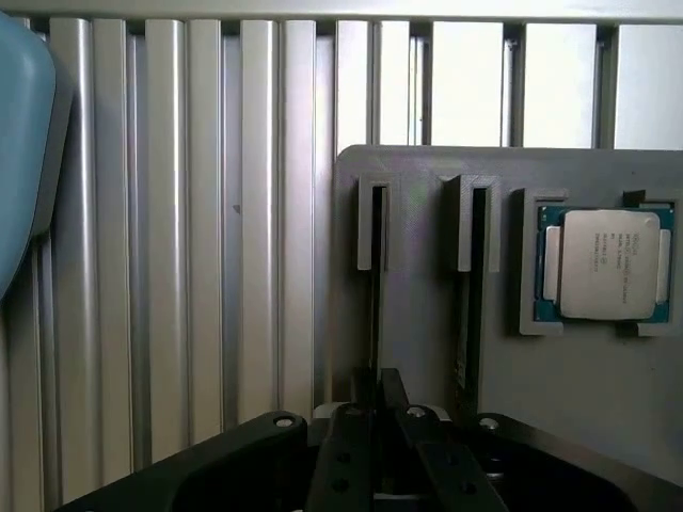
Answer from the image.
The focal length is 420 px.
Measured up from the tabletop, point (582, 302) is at 0.8 in.
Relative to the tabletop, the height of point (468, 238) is 1.2 in.
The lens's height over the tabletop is 7.1 in.
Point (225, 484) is 3.7 in above the tabletop.
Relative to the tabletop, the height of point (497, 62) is 0.0 in.
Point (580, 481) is 3.9 in above the tabletop.
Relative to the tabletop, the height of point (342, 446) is 3.6 in.
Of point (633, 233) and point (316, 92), point (633, 233) is higher.
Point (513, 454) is 3.5 in above the tabletop.
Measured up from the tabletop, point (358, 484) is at 4.2 in.
